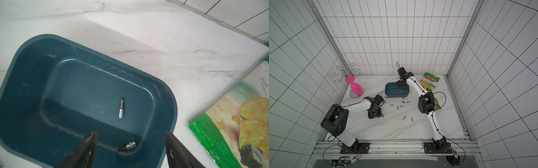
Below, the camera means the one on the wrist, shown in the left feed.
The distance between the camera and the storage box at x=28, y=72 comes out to 0.153 meters.
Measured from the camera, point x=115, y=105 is 0.195 meters away.
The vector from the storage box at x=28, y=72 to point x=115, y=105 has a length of 0.153 meters.
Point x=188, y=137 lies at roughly 0.203 meters from the camera.
